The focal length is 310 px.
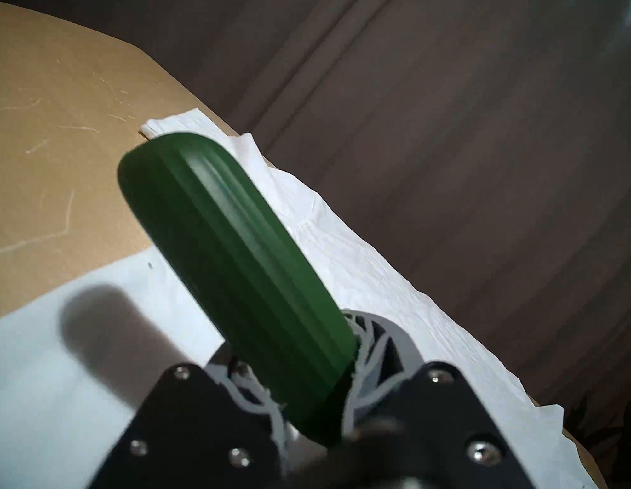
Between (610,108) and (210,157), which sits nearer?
(210,157)

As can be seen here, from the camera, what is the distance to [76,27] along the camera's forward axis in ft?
0.97

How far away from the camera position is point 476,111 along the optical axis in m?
0.87

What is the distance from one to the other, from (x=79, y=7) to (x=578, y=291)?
2.13 meters

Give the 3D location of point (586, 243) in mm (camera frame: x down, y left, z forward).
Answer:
(4, -921, 915)

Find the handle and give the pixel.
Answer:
(234,279)

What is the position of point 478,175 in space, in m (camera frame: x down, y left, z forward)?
(-0.218, -0.523, 0.932)

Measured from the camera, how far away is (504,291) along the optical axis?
3.337ft

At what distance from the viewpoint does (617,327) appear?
962 millimetres

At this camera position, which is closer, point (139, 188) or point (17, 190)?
point (139, 188)

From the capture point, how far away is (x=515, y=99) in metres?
0.85

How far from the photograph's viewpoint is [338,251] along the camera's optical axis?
1.133 feet

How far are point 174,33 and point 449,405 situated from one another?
1231mm

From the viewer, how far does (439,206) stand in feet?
3.21

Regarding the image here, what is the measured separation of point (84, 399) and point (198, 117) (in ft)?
1.11

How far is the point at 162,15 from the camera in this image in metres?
0.89

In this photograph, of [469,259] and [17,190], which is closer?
[17,190]

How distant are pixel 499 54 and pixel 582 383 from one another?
1283mm
